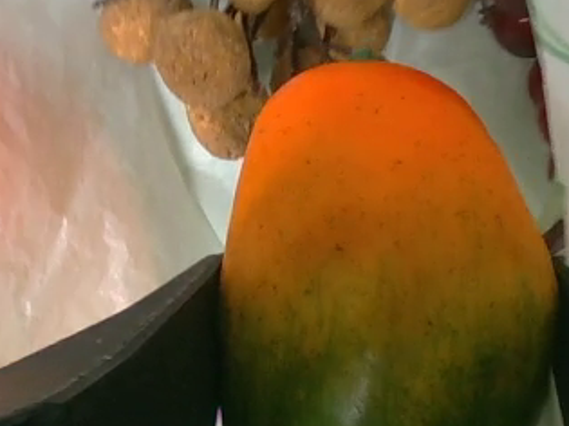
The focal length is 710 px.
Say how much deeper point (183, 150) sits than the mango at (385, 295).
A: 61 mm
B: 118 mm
B

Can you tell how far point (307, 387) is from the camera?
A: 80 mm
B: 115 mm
B

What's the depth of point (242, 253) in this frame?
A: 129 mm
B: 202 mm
A

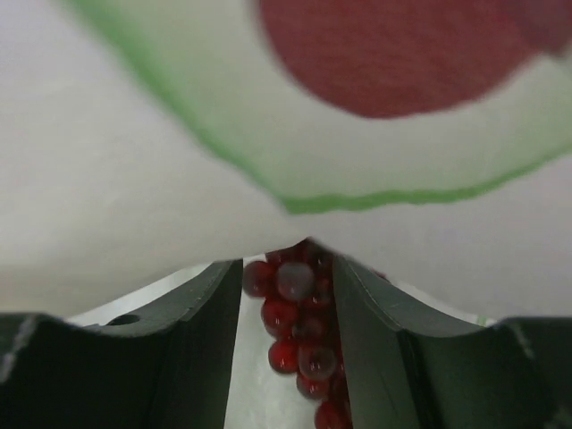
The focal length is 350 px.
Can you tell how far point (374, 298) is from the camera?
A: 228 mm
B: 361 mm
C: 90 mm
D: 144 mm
C

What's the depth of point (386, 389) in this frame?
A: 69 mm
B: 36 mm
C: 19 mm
A

